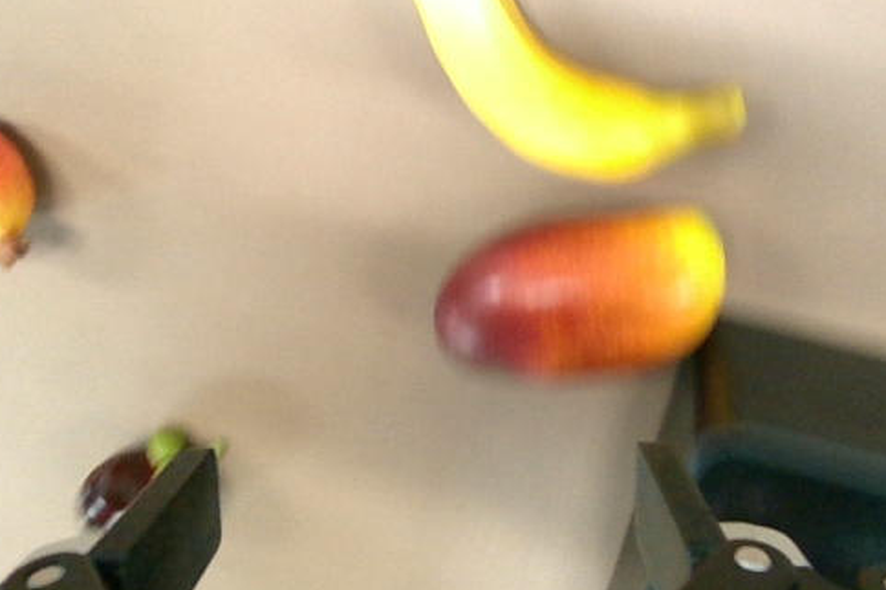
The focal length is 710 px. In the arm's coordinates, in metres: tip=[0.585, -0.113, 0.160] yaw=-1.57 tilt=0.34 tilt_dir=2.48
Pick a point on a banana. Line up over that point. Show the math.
Banana: pixel (583, 121)
Going straight down, the gripper lands at: (514, 249)
Offset right in the picture ≈ 0.024 m
Offset up in the picture ≈ 0.048 m
Picture right, in the arm's axes = (cos(yaw), sin(yaw)) = (cos(-1.57), sin(-1.57)) = (0.001, -1.000)
Picture up, in the arm's axes = (-sin(yaw), cos(yaw)) = (1.000, 0.001)
Move = offset right × picture right + offset up × picture up = 0.024 × (0.001, -1.000) + 0.048 × (1.000, 0.001) = (0.048, -0.024) m
New position = tip + move = (0.585, -0.113) + (0.048, -0.024) = (0.633, -0.137) m
Length of the move = √(0.048² + (-0.024)²) = 0.054 m
Lined up before moving (within 0.02 m)? 0.054 ≥ 0.02, so no
